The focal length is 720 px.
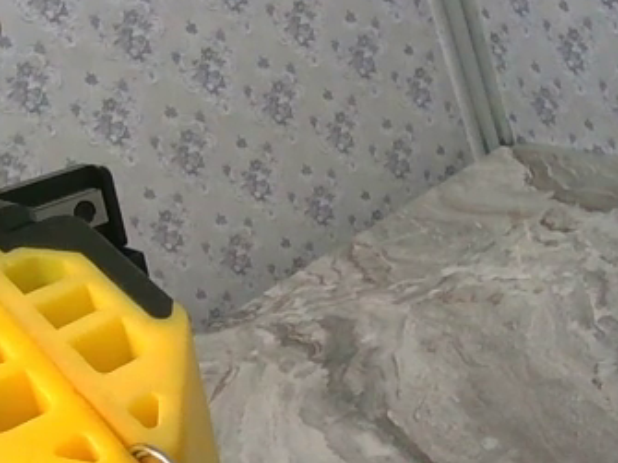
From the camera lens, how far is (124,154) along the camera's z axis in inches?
28.96

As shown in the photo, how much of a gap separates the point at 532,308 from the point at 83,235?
0.496 m

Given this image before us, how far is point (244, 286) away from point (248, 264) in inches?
1.03

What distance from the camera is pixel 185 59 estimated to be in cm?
74.9

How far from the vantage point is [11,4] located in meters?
0.661

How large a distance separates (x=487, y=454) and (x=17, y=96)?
524mm

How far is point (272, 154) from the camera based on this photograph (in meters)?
0.815

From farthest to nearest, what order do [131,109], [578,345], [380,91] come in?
1. [380,91]
2. [131,109]
3. [578,345]

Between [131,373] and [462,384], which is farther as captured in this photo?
[462,384]

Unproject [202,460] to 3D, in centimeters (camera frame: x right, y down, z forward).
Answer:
(-1.7, 3.6, 11.1)

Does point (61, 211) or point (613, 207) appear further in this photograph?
point (613, 207)

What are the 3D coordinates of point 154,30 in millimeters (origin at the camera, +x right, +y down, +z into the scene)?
(-156, -201, 728)

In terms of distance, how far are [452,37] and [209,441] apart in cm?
83.0

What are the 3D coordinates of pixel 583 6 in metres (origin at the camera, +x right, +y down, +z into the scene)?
(0.264, -0.216, 0.740)

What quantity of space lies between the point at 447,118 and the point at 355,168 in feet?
0.457

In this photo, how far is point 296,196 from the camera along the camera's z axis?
2.756 feet

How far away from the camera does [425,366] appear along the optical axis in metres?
0.565

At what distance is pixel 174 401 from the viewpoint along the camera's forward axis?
0.351 ft

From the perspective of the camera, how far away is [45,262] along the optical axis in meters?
0.132

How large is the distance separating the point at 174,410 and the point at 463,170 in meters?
0.800

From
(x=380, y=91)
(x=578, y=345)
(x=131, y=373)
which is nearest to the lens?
(x=131, y=373)

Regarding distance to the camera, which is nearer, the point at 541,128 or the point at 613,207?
the point at 613,207

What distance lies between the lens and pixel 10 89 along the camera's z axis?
0.673 m
